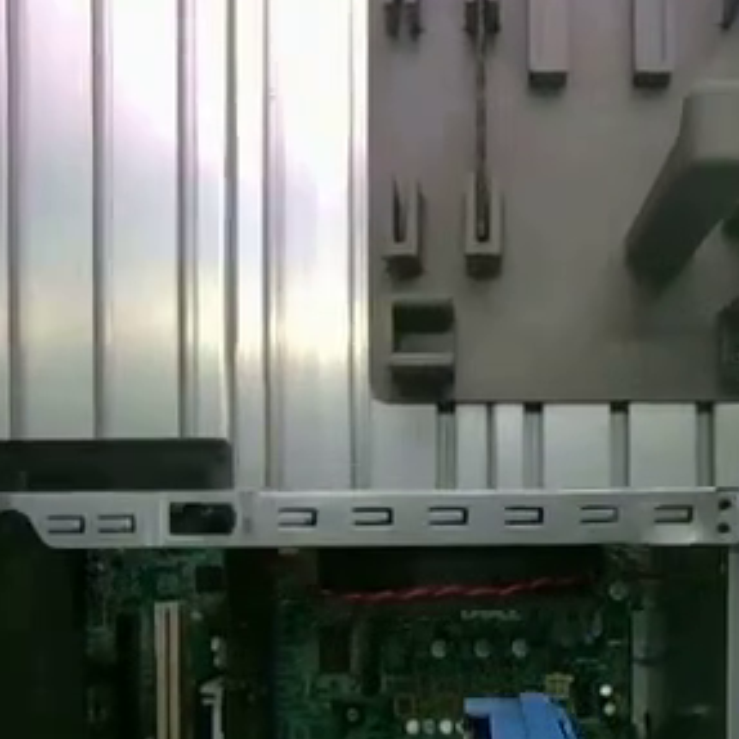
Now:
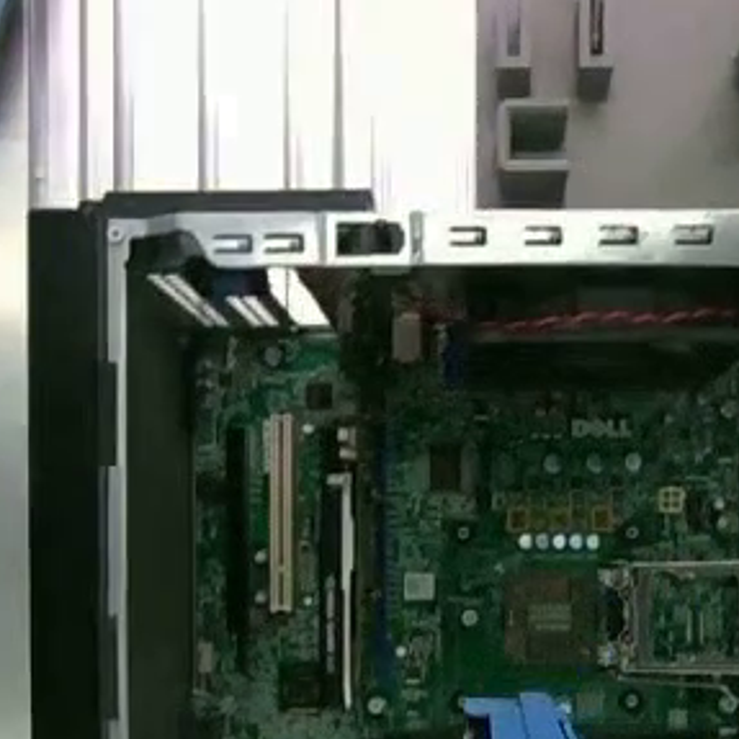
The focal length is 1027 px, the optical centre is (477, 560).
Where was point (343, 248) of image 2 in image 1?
[175, 528]
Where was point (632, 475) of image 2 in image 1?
[519, 659]
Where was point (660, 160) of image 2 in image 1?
[552, 339]
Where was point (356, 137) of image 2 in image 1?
[251, 315]
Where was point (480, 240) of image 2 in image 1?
[309, 521]
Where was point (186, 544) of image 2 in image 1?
[73, 735]
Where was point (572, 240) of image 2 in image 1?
[402, 521]
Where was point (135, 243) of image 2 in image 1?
out of view
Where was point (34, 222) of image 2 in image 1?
out of view
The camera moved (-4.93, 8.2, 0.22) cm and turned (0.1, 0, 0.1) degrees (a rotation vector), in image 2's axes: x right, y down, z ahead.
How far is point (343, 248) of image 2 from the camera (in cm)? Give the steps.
Match in image 1: (175, 528)
Lens distortion: small
With the camera's turn undone = (175, 528) rotated by (-0.1, 0, -0.1) degrees = (175, 530)
Parallax in y = 530 - 248 = 282 px
Pixels from centre = 530 - 560 = -30 px
Depth = (focal length * move down - pixels from centre * move ahead) / parallax = (1027 * 8.2 - (-30) * 0.22) / 282 = (8421.4 - (-6.6)) / 282 = 8428 / 282 = 29.9 cm
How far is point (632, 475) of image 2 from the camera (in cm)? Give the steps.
Match in image 1: (519, 659)
Lens distortion: small
With the camera's turn undone = (519, 659) rotated by (-0.1, 0, -0.1) degrees = (519, 661)
Parallax in y = 661 - 475 = 186 px
Pixels from centre = 661 - 560 = 101 px
Depth = (focal length * move down - pixels from centre * move ahead) / parallax = (1027 * 8.2 - 101 * 0.22) / 186 = (8421.4 - 22.22) / 186 = 8399.18 / 186 = 45.2 cm
